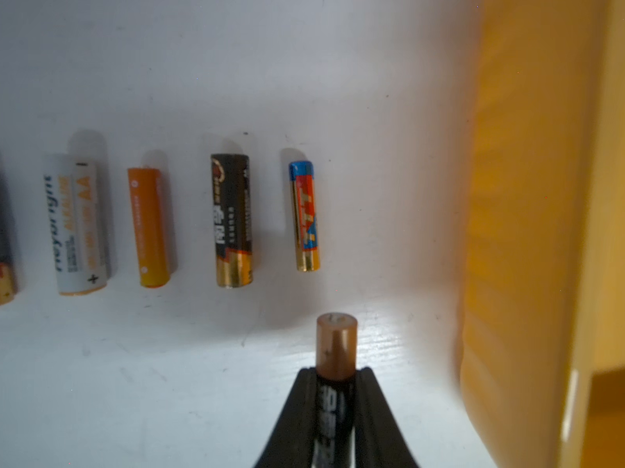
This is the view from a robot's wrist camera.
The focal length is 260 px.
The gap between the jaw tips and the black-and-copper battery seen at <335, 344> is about 22mm.
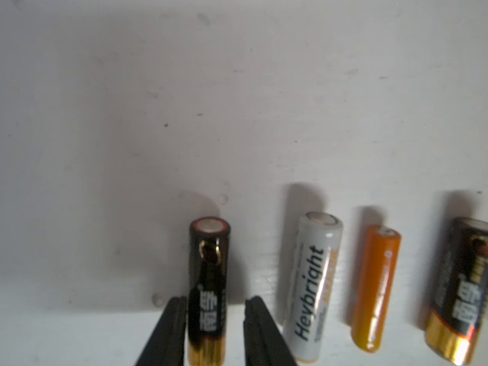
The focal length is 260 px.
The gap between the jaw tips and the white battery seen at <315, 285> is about 35mm.
